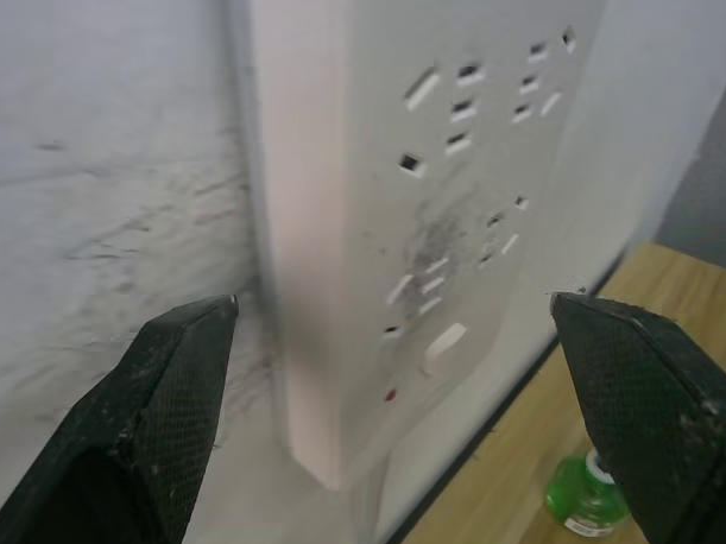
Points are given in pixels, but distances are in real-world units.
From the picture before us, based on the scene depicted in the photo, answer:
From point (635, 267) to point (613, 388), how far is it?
487mm

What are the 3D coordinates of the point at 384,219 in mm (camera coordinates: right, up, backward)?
(4, 11, -93)

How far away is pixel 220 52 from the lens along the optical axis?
8.3cm

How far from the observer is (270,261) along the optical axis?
0.353ft

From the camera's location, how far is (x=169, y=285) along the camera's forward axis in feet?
0.32

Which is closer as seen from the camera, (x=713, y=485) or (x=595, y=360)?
(x=713, y=485)

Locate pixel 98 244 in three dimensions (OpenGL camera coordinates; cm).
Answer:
(-4.8, 0.5, -8.3)

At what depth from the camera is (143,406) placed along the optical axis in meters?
0.06

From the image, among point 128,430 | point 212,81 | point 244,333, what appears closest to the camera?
point 128,430

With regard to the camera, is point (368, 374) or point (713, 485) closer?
point (713, 485)

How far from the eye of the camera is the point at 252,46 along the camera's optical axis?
8.0cm

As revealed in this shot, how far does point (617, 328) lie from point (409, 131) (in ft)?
0.16

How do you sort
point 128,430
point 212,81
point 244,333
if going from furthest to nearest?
point 244,333 > point 212,81 > point 128,430

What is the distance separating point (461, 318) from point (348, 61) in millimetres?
97

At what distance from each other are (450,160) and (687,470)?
0.220 feet

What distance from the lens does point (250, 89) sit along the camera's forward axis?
0.09m

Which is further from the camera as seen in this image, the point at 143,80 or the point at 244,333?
the point at 244,333

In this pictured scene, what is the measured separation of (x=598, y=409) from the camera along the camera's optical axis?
83 mm

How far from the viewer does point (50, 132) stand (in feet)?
0.23

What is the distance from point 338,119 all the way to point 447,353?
0.10 metres

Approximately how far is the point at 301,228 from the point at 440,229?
3.5 centimetres

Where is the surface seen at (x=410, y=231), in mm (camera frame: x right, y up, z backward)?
(10, 9, -102)

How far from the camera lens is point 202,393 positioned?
7.9 cm
